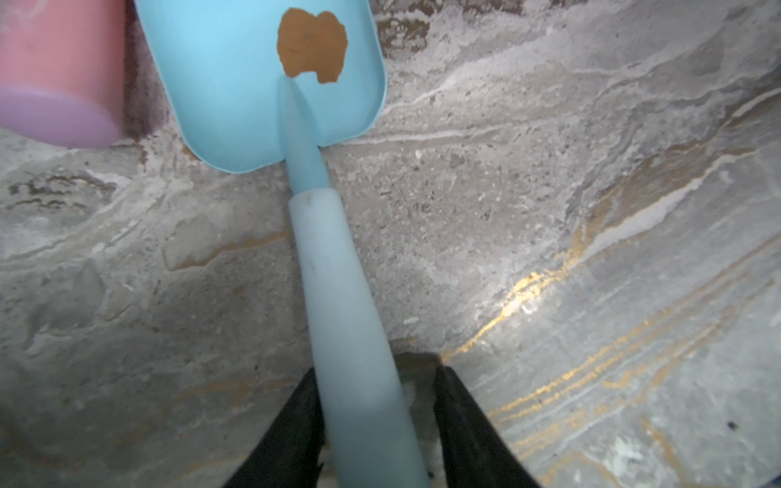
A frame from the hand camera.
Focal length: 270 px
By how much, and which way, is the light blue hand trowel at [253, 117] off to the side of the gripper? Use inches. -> left by 1.9
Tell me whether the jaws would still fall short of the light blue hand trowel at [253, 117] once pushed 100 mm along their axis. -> No.
